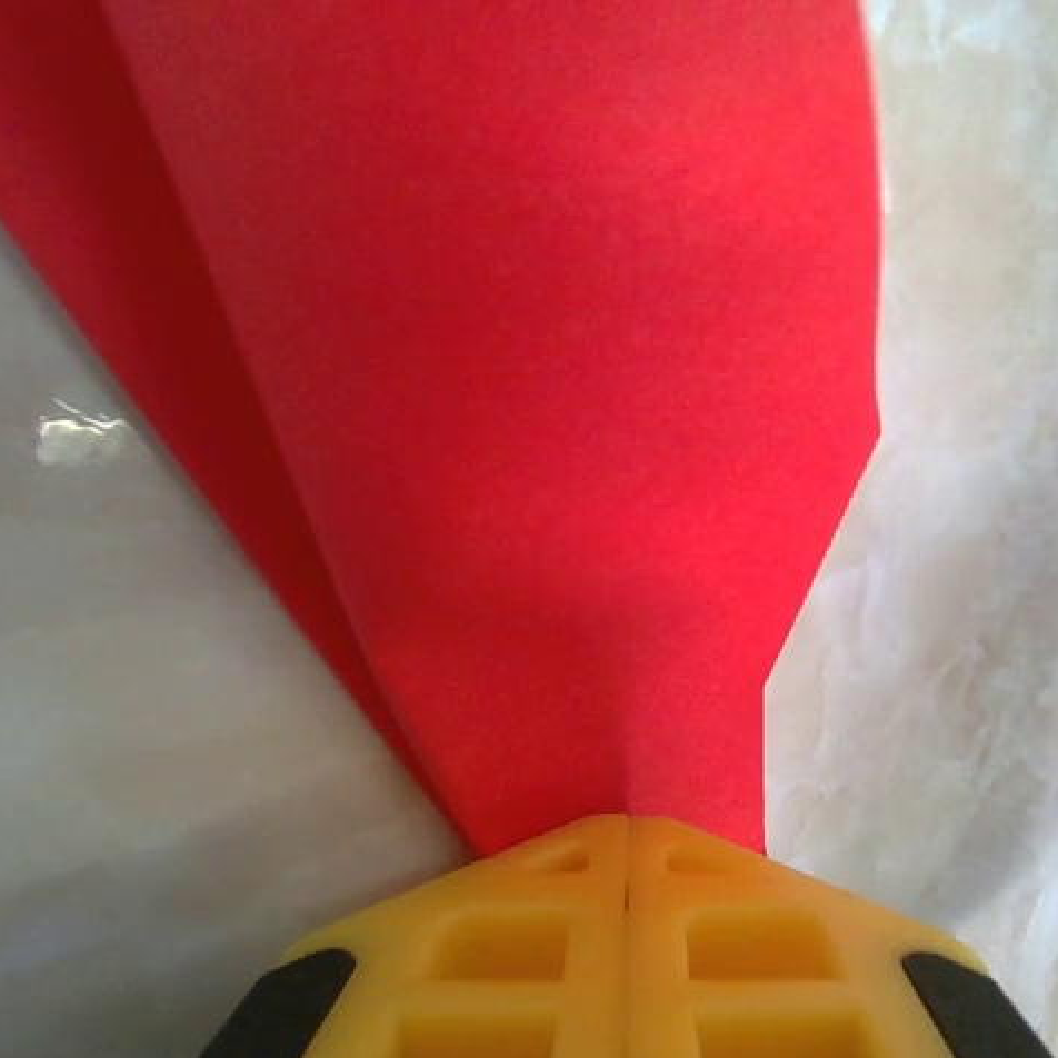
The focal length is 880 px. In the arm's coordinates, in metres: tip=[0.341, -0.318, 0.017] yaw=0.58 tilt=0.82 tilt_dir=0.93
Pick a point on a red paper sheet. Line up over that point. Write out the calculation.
Red paper sheet: pixel (485, 294)
Where the gripper would land: (613, 851)
Offset right in the picture ≈ -0.015 m
Offset up in the picture ≈ 0.058 m
Picture right, in the arm's axes = (cos(yaw), sin(yaw)) = (cos(0.58), sin(0.58)) = (0.836, 0.548)
Picture up, in the arm's axes = (-sin(yaw), cos(yaw)) = (-0.548, 0.836)
Move = offset right × picture right + offset up × picture up = -0.015 × (0.836, 0.548) + 0.058 × (-0.548, 0.836) = (-0.044, 0.040) m
Goal = tip + move = (0.341, -0.318) + (-0.044, 0.040) = (0.297, -0.278) m
Distance to move = √((-0.044)² + 0.040²) = 0.059 m
Lined up before the move (within 0.02 m)? 0.059 ≥ 0.02, so no
